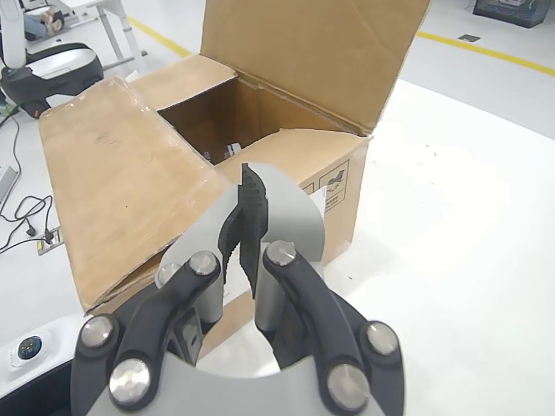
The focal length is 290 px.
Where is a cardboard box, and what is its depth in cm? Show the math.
Pixel: (293, 75)
Edge pixels: (47, 161), (394, 83)
Apparent size = sqrt((394 - 47)^2 + (161 - 83)^2) = 356 px
Physical size ≈ 31.3 cm
Distance from the camera = focal length * physical size / apparent size = 290 * 31.3 / 356 = 25.5 cm
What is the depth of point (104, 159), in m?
0.252
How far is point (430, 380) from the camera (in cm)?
24.8
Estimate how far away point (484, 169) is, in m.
0.392
